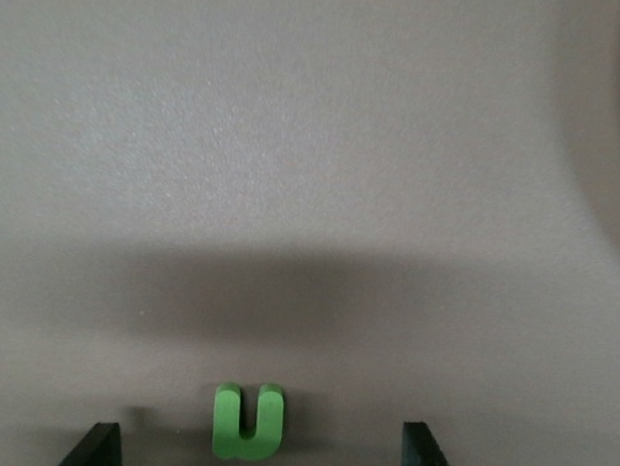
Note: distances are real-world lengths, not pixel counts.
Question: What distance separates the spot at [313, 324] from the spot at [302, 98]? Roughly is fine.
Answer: 78 mm.

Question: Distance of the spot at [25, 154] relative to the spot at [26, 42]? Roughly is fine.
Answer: 36 mm.

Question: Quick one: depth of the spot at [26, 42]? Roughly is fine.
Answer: 151 mm.

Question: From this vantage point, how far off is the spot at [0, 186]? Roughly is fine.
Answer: 152 mm.

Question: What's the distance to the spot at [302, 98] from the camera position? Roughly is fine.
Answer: 162 mm.

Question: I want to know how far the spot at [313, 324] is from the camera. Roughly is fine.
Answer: 166 mm.

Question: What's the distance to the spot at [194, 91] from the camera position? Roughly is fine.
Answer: 158 mm.

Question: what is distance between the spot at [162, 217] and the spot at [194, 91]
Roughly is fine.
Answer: 43 mm.

